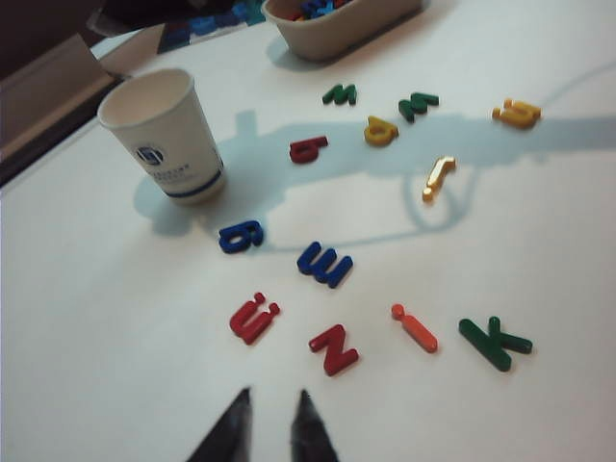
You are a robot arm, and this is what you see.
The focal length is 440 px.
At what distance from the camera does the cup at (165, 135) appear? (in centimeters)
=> Somewhere near 30.0 centimeters.
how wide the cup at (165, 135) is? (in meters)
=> I'd estimate 0.063 meters.
